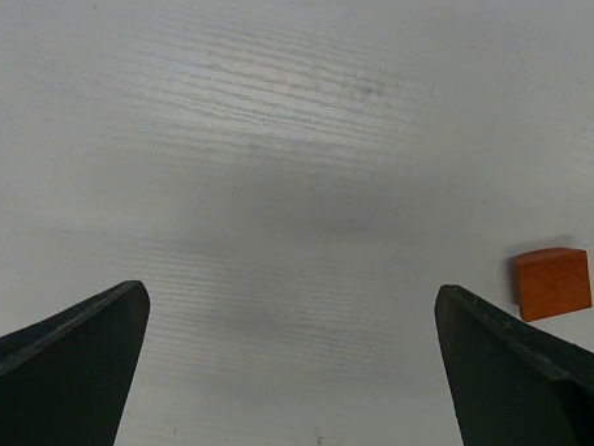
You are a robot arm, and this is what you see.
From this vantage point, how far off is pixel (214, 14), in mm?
232
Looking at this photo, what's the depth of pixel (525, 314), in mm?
241
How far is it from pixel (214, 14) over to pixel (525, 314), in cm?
20.3
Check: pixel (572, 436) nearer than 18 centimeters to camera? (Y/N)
Y
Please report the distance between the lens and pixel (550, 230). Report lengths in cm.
25.4
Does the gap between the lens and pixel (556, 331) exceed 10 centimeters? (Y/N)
Y
